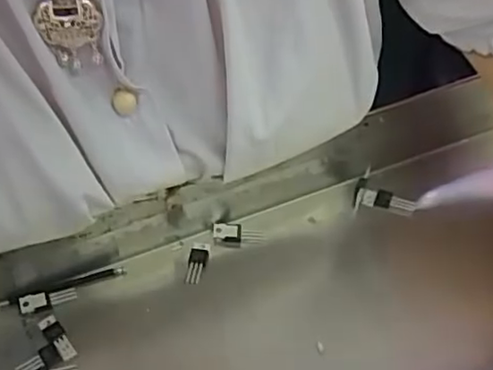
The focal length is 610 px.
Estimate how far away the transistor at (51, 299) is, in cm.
31.8
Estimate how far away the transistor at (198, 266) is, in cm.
33.2
